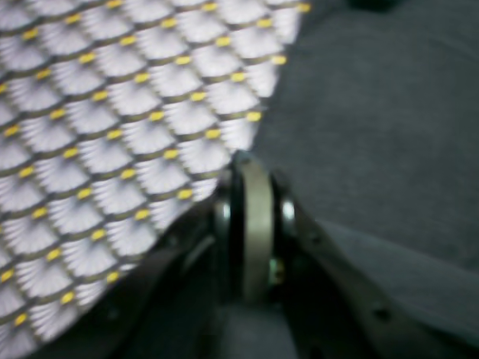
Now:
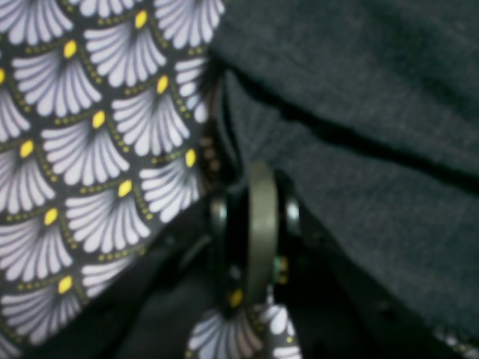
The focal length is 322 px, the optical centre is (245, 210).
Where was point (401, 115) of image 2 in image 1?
hidden
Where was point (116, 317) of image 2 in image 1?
on the gripper
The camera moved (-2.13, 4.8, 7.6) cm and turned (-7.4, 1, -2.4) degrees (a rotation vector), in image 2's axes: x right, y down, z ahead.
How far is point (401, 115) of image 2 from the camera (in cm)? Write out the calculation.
Match in image 1: hidden, so can't triangulate
Depth ≈ 12.1 cm
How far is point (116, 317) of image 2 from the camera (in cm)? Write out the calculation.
Match in image 1: it moves with the camera, so can't triangulate
Depth ≈ 6.1 cm
